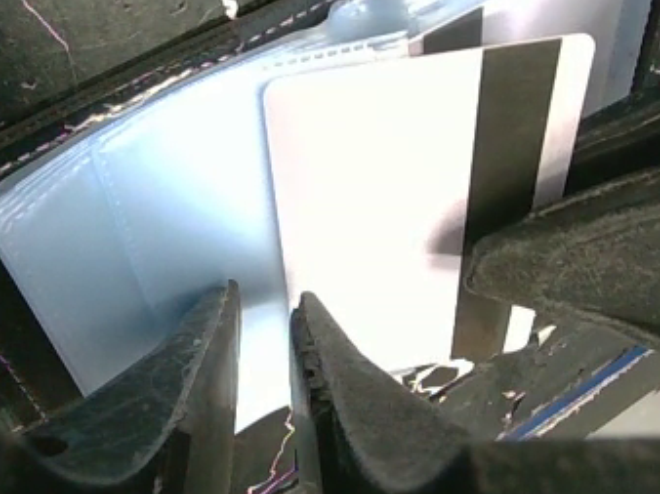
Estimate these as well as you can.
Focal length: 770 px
### how far from the card holder @ (x=41, y=164) are the gripper tips right now
Round it.
0.06 m

